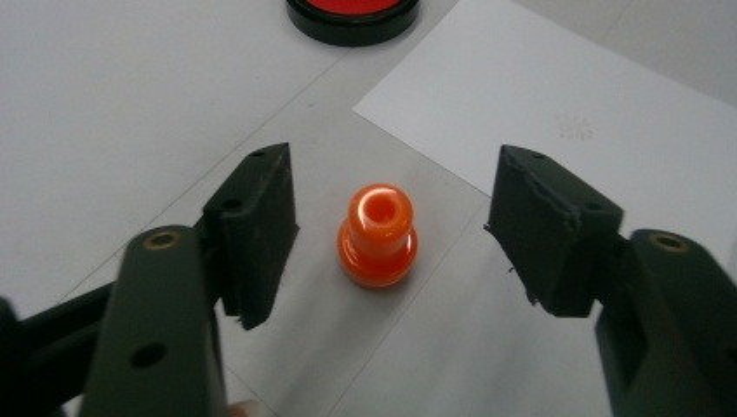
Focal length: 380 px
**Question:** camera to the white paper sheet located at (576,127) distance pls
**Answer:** Close to 16.1 cm.

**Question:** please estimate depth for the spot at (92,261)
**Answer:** The camera is 13.0 cm from the spot at (92,261).

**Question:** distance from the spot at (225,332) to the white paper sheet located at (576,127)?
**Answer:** My estimate is 16.0 cm.

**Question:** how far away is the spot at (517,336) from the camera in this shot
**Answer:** Looks like 12.3 cm.

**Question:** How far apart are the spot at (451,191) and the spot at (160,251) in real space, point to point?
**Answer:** They're about 10.5 cm apart.

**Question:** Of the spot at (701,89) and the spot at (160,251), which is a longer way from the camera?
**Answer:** The spot at (701,89) is further.

